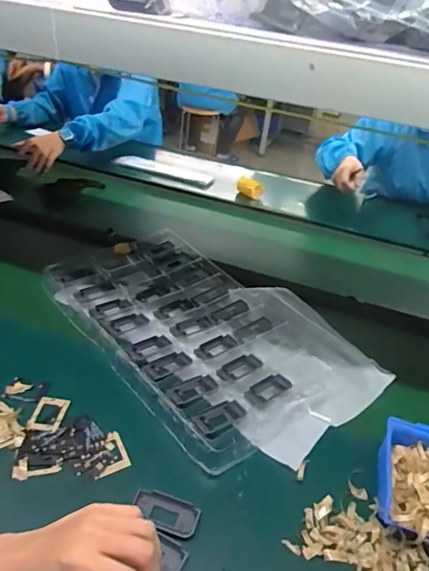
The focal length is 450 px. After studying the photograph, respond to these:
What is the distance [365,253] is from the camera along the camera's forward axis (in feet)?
3.602

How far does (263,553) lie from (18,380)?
401 millimetres

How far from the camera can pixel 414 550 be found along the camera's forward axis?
50.3cm

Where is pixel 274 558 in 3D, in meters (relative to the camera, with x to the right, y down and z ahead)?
(0.065, 0.298, 0.490)

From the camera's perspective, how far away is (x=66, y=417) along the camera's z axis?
605 mm

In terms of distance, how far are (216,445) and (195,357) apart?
17.9cm

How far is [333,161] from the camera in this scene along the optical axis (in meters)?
1.297

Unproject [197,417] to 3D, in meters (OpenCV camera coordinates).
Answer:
(-0.023, 0.177, 0.599)

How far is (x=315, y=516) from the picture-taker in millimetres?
525

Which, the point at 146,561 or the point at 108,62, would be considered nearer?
the point at 146,561

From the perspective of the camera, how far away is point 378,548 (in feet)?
1.642

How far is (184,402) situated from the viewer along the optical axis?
0.618 meters

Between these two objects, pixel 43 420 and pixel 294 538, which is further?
pixel 43 420

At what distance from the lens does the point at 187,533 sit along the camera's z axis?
1.622 feet

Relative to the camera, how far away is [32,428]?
58.7 centimetres

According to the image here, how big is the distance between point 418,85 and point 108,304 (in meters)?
0.581

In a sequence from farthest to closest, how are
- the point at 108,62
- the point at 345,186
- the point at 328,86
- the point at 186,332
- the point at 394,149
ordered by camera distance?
1. the point at 394,149
2. the point at 345,186
3. the point at 186,332
4. the point at 108,62
5. the point at 328,86

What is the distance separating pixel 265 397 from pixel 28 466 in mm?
324

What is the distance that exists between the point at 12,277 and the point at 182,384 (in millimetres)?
420

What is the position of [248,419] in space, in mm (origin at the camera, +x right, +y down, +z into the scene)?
(47, 183, 614)

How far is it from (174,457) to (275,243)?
0.666m

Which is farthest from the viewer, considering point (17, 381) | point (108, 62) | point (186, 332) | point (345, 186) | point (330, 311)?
point (345, 186)

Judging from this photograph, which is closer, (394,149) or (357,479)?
(357,479)
